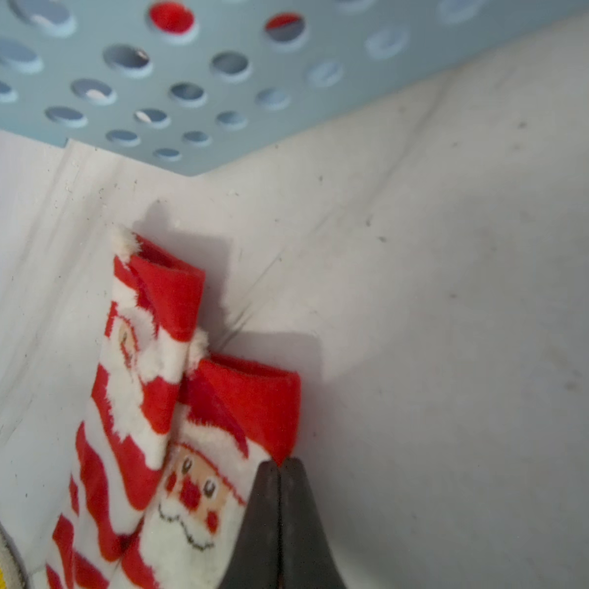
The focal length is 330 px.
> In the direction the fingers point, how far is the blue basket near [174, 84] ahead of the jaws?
About 35 millimeters along the axis.
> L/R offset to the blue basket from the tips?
About 27 millimeters to the left.
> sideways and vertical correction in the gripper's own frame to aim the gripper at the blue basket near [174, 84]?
The gripper should go 27 millimeters to the left and 94 millimeters up.
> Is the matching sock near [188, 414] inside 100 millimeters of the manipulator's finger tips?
Yes.
